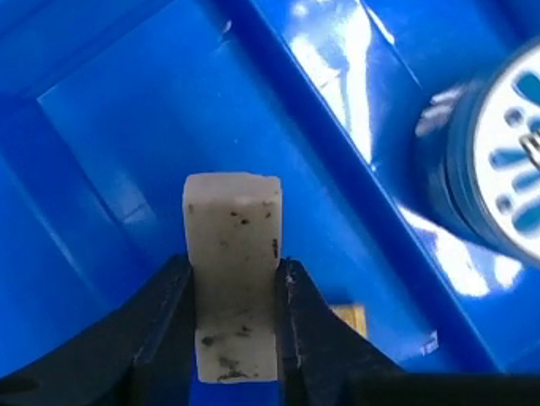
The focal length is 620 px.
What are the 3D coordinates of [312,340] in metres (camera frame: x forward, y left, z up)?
(0.092, -0.006, -0.020)

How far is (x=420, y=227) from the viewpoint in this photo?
22.6 centimetres

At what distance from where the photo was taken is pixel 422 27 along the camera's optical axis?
221 mm

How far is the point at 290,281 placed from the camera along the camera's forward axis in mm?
124

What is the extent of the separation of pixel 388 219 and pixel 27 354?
14.5 cm

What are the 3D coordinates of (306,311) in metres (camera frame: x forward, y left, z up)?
(0.106, -0.006, -0.018)

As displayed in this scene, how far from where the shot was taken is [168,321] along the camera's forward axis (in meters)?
0.10

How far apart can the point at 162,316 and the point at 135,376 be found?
0.080 ft

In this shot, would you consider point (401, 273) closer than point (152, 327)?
No

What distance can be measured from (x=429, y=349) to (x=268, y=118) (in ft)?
0.34

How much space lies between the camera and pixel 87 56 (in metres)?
0.22

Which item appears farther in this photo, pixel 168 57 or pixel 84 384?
pixel 168 57

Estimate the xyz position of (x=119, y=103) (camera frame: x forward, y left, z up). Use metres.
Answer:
(0.226, 0.055, 0.036)

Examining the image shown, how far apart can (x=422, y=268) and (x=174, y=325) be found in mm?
115

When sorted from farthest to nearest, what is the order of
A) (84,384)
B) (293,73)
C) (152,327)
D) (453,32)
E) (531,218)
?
(453,32), (293,73), (531,218), (152,327), (84,384)

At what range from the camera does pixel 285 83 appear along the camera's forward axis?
0.723 feet

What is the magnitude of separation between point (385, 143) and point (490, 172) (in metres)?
0.07

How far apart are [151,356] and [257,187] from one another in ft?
0.18

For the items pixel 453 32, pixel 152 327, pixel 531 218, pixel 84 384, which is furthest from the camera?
pixel 453 32

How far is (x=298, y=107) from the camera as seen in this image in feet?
0.72

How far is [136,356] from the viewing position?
86 mm

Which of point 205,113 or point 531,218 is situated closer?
point 531,218

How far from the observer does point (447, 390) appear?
34 mm
